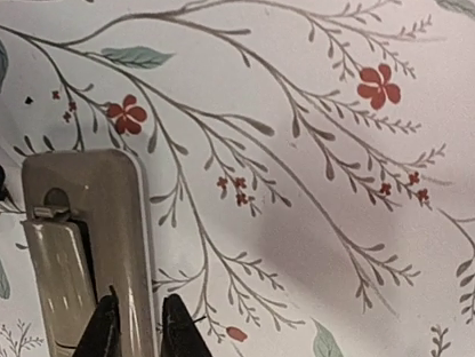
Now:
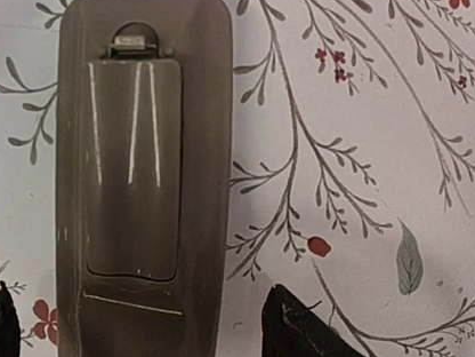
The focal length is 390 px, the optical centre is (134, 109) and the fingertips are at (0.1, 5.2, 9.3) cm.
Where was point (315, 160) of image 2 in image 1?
[224, 270]
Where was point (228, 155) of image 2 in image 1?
[149, 267]
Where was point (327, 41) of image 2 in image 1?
[227, 170]
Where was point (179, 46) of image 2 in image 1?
[83, 205]
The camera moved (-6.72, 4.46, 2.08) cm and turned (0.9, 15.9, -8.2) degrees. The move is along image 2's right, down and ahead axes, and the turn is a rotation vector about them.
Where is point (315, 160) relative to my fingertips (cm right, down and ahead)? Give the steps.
Match in image 1: (224, 270)
Lens distortion: significant, but it mostly cancels in the depth
Corrected for the turn = (224, 270) rotated by (-0.9, -15.9, 8.2) degrees = (91, 278)
Disparity in x = 91 - 315 = -224 px
Pixels from centre = 91 - 134 = -43 px
Depth = (focal length * move right - pixels from centre * move ahead) / disparity = (390 * (-6.72) - (-43) * 2.08) / (-224) = (-2620.8 - (-89.44)) / (-224) = -2531.36 / (-224) = 11.3 cm
Right of the camera ≈ 5.7 cm
Down from the camera ≈ 1.6 cm
From the fingertips = (right, down, depth) - fingertips = (5.7, 1.6, 11.3) - (0.1, 5.2, 9.3) = (5.6, -3.6, 2.0) cm
Between the fingers? no
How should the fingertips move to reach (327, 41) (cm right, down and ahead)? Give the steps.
Match in image 1: (227, 170)
Lens distortion: significant, but it mostly cancels in the depth
Corrected for the turn = (227, 170) rotated by (-0.9, -15.9, 8.2) degrees = (108, 180)
Disparity in x = 108 - 327 = -219 px
Pixels from centre = 108 - 134 = -26 px
Depth = (focal length * move right - pixels from centre * move ahead) / disparity = (390 * (-6.72) - (-26) * 2.08) / (-219) = (-2620.8 - (-54.08)) / (-219) = -2566.72 / (-219) = 11.7 cm
Right of the camera ≈ 6.4 cm
Down from the camera ≈ -2.2 cm
From the fingertips = (right, down, depth) - fingertips = (6.4, -2.2, 11.7) - (0.1, 5.2, 9.3) = (6.3, -7.4, 2.4) cm
Between the fingers? no
